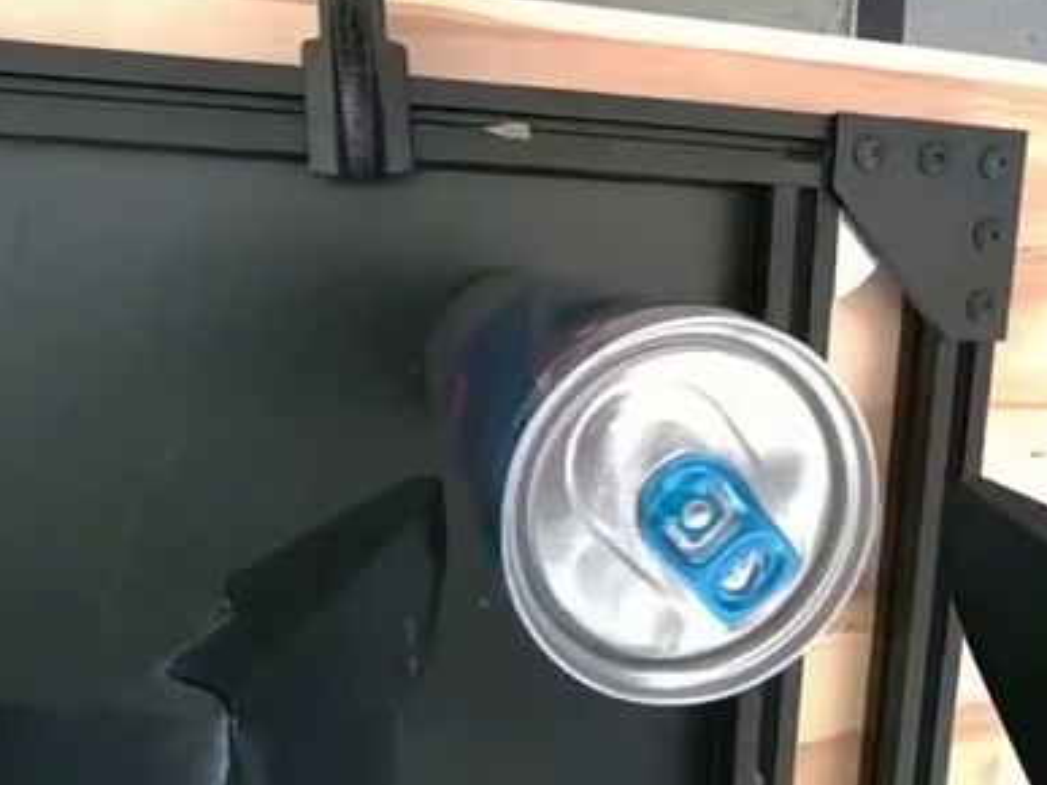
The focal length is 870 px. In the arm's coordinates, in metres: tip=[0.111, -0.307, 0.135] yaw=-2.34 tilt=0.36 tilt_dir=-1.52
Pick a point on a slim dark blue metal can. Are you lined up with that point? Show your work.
Slim dark blue metal can: at (664, 504)
Where the gripper would land: (692, 513)
Error right in the image ~ -0.004 m
Error up in the image ~ 0.001 m
Image right, in the arm's axes = (cos(yaw), sin(yaw)) = (cos(-2.34), sin(-2.34)) = (-0.696, -0.718)
Image up, in the arm's axes = (-sin(yaw), cos(yaw)) = (0.718, -0.696)
Move = error right * image right + error up * image up = -0.004 * (-0.696, -0.718) + 0.001 * (0.718, -0.696) = (0.004, 0.002) m
Target = tip + move = (0.111, -0.307) + (0.004, 0.002) = (0.115, -0.305) m
Distance to move = sqrt(0.004**2 + 0.002**2) = 0.004 m
Lined up (within 0.02 m)? 0.004 < 0.02, so yes
